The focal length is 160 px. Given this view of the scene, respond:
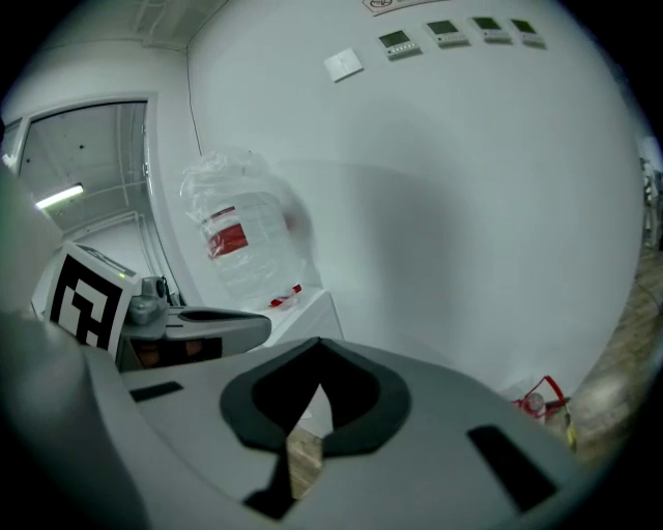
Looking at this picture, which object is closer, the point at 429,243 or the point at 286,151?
the point at 429,243

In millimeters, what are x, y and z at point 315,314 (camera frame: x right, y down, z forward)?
(-35, 145, 443)

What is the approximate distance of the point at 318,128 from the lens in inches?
13.28

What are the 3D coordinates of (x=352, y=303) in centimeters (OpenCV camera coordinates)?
(8.2, 12.8, 49.5)

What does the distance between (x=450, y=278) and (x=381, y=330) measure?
0.27 metres

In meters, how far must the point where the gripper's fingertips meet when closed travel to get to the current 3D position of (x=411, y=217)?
0.33

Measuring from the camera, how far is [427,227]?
0.31 m

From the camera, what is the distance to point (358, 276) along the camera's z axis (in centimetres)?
44.8

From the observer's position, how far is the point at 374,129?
283 millimetres

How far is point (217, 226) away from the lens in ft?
1.03

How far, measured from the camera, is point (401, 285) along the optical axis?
39.2 cm

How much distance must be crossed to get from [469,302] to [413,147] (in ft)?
1.28

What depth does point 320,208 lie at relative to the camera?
42.6 cm

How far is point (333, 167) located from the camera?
0.36 m

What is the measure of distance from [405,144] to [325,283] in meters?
0.44

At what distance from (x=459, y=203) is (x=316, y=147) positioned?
0.37 metres

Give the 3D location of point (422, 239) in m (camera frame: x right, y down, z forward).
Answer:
(0.219, -0.057, 0.327)

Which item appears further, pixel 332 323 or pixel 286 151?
pixel 332 323

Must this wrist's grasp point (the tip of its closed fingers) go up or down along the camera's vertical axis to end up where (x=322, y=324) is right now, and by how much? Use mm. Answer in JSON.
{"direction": "down", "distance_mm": 133}

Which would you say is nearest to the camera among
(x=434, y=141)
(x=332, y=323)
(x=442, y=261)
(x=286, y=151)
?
(x=434, y=141)

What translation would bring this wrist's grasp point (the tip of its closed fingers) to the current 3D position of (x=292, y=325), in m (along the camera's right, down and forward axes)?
(-0.078, 0.098, 0.259)

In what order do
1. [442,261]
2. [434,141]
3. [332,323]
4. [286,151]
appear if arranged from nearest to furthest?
1. [434,141]
2. [442,261]
3. [286,151]
4. [332,323]

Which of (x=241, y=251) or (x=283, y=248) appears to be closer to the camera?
(x=241, y=251)

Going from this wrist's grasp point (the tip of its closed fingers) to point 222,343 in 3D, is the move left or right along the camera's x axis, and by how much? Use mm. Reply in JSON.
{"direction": "left", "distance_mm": 76}

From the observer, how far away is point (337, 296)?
0.52 m

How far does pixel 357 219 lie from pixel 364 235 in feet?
0.14

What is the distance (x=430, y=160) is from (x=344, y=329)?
0.57m
